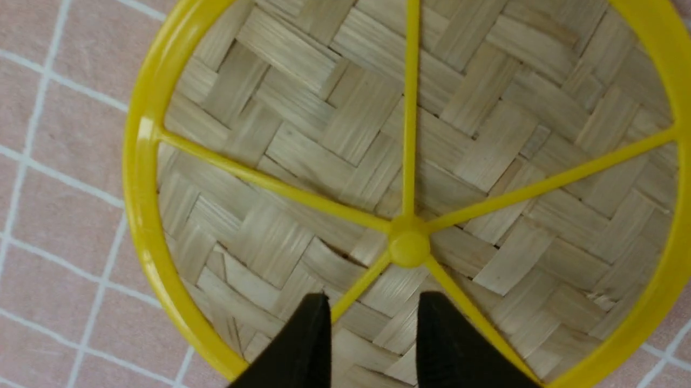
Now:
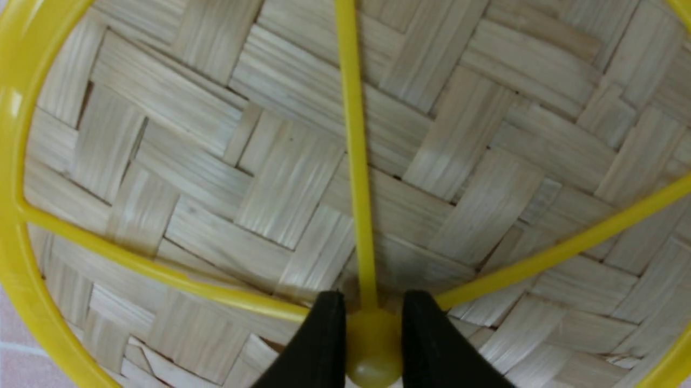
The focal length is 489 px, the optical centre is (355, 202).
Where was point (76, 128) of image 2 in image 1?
[217, 71]
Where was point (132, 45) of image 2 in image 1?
[270, 17]
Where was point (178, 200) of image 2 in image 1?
[280, 125]
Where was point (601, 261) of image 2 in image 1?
[580, 199]
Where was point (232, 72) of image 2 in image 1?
[334, 37]
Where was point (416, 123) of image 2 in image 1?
[452, 78]
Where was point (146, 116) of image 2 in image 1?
[269, 64]
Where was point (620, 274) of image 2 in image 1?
[593, 209]
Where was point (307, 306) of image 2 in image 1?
[360, 211]
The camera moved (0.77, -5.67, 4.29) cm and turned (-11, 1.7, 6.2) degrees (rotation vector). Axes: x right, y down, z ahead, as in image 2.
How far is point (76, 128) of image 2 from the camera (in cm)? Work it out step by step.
In image 1: (217, 71)
Lens distortion: small
With the camera's turn undone = (217, 71) rotated by (11, -1.7, -6.2) degrees = (171, -20)
Disparity in y = -20 - 128 = -148 px
Pixels from centre = -20 - 202 = -222 px
Depth = (focal length * move down - pixels from centre * move ahead) / disparity = (489 * (-5.67) - (-222) * 4.29) / (-148) = (-2772.63 - (-952.38)) / (-148) = -1820.25 / (-148) = 12.3 cm
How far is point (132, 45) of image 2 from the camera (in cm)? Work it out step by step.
In image 1: (270, 17)
Lens distortion: small
With the camera's turn undone = (270, 17) rotated by (11, -1.7, -6.2) degrees = (219, -89)
Disparity in y = -89 - 45 = -134 px
Pixels from centre = -89 - 202 = -291 px
Depth = (focal length * move down - pixels from centre * move ahead) / disparity = (489 * (-5.67) - (-291) * 4.29) / (-134) = (-2772.63 - (-1248.39)) / (-134) = -1524.24 / (-134) = 11.4 cm
